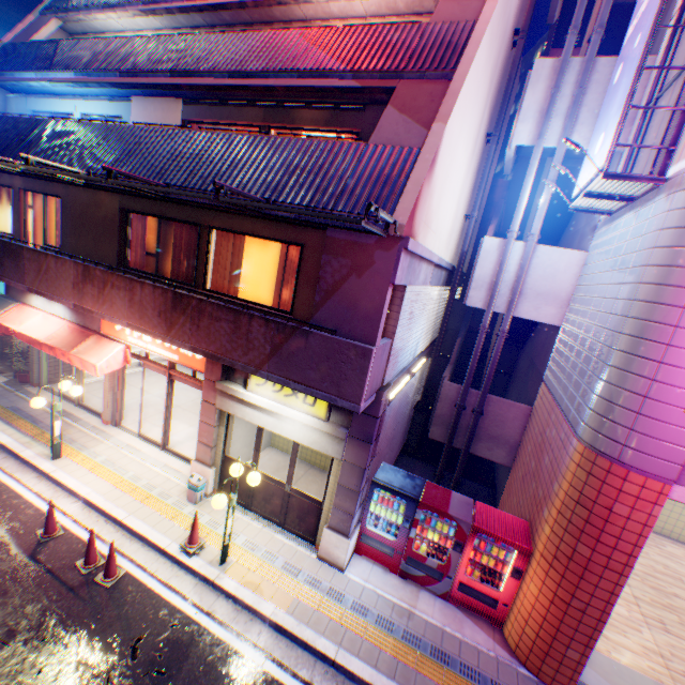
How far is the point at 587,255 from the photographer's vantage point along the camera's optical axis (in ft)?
30.1

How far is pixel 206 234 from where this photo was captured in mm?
8617

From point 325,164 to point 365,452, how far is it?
225 inches

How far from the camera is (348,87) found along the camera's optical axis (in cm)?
730

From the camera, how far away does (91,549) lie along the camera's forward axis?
690 centimetres

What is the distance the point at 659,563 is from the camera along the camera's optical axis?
10156 millimetres

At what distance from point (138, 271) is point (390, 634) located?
10.7 meters

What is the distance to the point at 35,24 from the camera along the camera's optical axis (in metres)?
13.5

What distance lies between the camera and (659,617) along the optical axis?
27.2 feet

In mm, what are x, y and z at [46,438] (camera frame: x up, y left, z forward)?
(-2825, 8728, 10102)

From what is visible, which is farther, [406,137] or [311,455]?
[311,455]

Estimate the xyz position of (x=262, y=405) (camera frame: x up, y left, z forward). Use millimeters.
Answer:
(-1441, 1835, 7883)

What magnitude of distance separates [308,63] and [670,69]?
6.78 meters

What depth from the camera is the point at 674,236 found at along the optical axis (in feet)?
16.6

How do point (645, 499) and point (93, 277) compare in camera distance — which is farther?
point (93, 277)

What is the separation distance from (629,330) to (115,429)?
1363cm

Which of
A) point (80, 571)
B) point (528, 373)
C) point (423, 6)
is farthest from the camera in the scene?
point (528, 373)

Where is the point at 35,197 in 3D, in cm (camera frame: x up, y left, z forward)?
(491, 1037, 1159)

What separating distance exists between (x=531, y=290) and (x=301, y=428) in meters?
7.57

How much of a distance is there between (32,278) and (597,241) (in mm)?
14795

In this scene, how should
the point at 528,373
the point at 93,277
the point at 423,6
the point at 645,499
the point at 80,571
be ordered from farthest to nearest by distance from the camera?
1. the point at 528,373
2. the point at 423,6
3. the point at 93,277
4. the point at 80,571
5. the point at 645,499

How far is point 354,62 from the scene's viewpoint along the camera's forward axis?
7.46 m

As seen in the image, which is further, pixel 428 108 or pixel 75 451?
pixel 75 451
